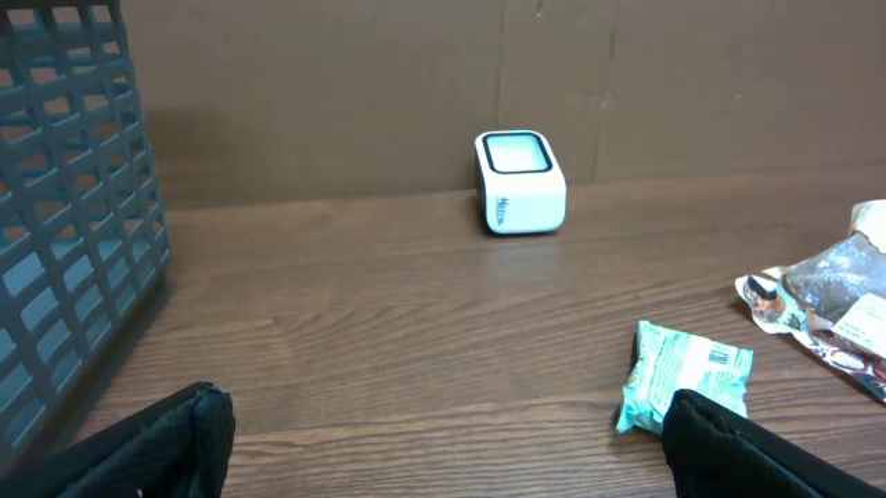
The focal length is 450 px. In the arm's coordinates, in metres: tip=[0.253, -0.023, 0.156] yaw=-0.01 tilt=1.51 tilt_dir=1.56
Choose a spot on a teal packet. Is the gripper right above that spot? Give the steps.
Teal packet: pixel (684, 361)
Where the gripper would land: below the picture
Offset right in the picture ≈ 0.160 m
Offset up in the picture ≈ 0.158 m
Picture right, in the arm's axes = (cos(yaw), sin(yaw)) = (cos(-0.01), sin(-0.01)) = (1.000, -0.010)
Picture up, in the arm's axes = (-sin(yaw), cos(yaw)) = (0.010, 1.000)
Move = offset right · picture right + offset up · picture up = 0.160 · (1.000, -0.010) + 0.158 · (0.010, 1.000) = (0.162, 0.156) m
Target = tip + move = (0.253, -0.023) + (0.162, 0.156) = (0.415, 0.133) m
Distance to move = √(0.162² + 0.156²) = 0.225 m
Lined up (within 0.02 m)? 0.225 ≥ 0.02, so no
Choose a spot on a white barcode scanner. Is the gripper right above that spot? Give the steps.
White barcode scanner: pixel (521, 181)
Where the gripper would land: below the picture
Offset right in the picture ≈ 0.081 m
Offset up in the picture ≈ 0.395 m
Picture right, in the arm's axes = (cos(yaw), sin(yaw)) = (cos(-0.01), sin(-0.01)) = (1.000, -0.010)
Picture up, in the arm's axes = (-sin(yaw), cos(yaw)) = (0.010, 1.000)
Move = offset right · picture right + offset up · picture up = 0.081 · (1.000, -0.010) + 0.395 · (0.010, 1.000) = (0.085, 0.394) m
Target = tip + move = (0.253, -0.023) + (0.085, 0.394) = (0.338, 0.371) m
Distance to move = √(0.085² + 0.394²) = 0.403 m
Lined up (within 0.02 m)? 0.403 ≥ 0.02, so no
